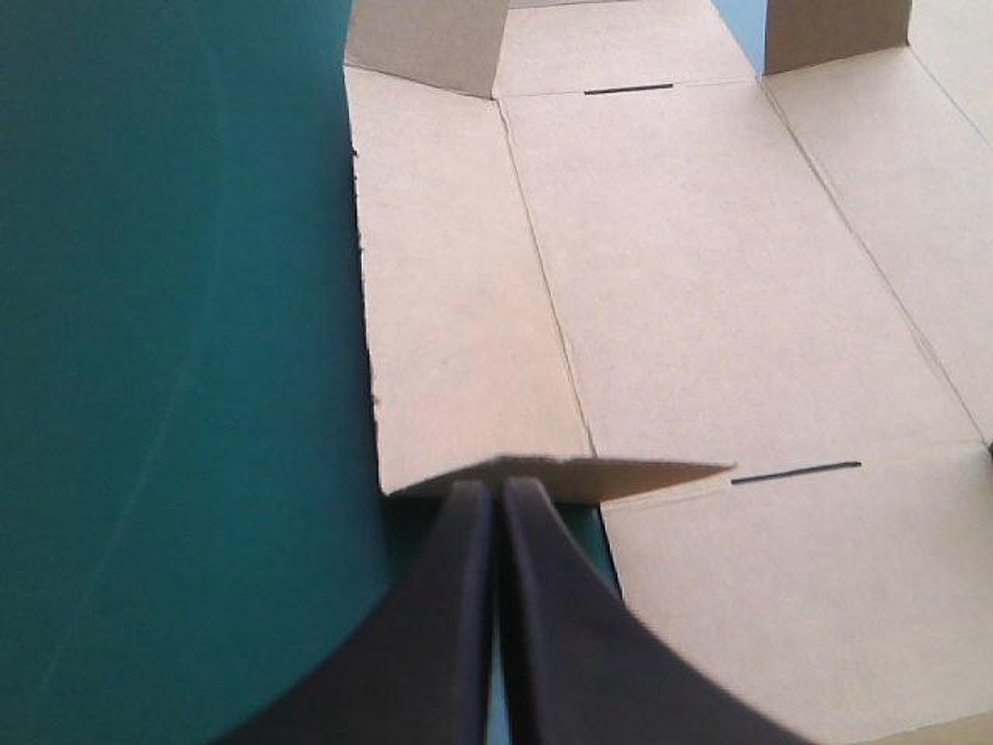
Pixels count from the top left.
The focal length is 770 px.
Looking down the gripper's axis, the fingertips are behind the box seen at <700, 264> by 0.295m.
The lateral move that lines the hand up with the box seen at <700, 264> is 0.113m right.
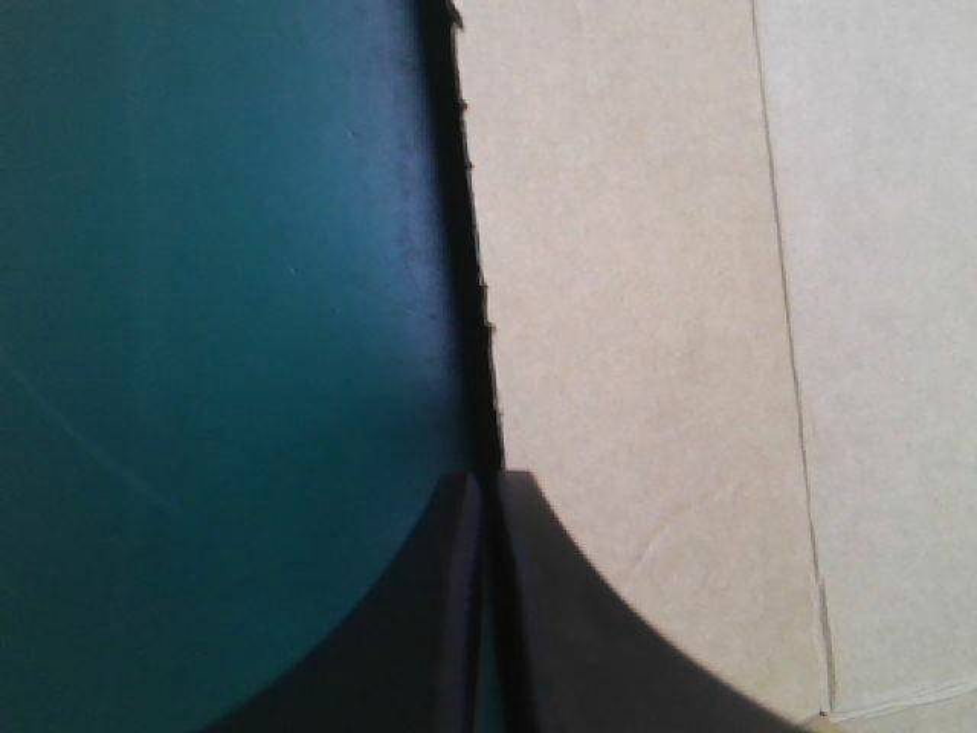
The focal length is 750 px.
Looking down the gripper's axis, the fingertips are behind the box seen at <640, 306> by 0.103m.
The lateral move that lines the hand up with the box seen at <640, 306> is 0.045m right.
